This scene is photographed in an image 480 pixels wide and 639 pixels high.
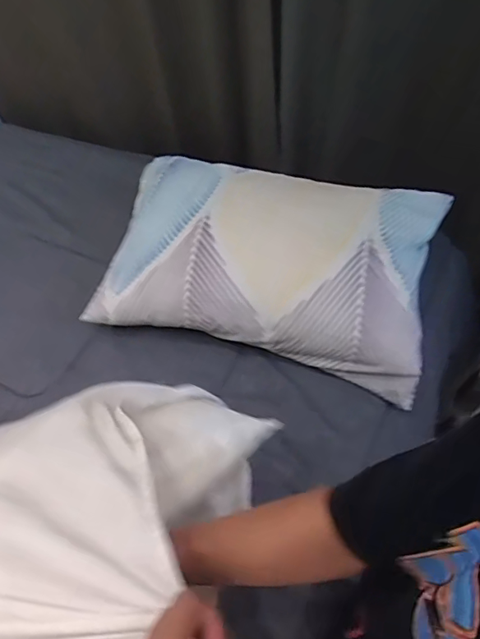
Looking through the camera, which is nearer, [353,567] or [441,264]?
[353,567]

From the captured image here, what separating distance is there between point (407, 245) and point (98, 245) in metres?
0.644

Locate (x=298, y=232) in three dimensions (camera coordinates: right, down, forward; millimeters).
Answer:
(103, -152, 866)

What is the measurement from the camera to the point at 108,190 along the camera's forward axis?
44.18 inches

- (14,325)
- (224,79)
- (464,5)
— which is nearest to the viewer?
(464,5)

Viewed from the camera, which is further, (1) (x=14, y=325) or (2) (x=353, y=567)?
(1) (x=14, y=325)

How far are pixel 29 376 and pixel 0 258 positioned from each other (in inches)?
13.05

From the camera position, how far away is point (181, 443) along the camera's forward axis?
1.774ft

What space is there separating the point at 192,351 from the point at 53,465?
0.480m

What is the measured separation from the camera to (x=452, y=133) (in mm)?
834

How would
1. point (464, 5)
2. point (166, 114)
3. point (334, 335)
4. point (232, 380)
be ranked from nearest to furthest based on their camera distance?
point (464, 5)
point (334, 335)
point (232, 380)
point (166, 114)

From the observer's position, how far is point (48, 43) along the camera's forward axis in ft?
4.133

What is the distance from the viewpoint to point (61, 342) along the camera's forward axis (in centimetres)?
96.4

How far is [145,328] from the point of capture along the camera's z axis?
3.071 feet

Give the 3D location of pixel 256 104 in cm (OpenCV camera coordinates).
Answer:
(4.0, -50.5, 116.0)

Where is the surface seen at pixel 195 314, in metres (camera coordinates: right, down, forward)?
(-0.079, -0.008, 0.871)

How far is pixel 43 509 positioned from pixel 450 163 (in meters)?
0.894

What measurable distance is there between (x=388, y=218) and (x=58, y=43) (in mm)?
963

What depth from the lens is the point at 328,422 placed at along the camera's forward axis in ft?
2.765

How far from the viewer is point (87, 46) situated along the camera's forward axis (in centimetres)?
123.4

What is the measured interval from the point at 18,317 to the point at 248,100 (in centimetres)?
71.7

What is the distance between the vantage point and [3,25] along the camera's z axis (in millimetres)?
1229

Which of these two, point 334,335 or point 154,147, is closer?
point 334,335
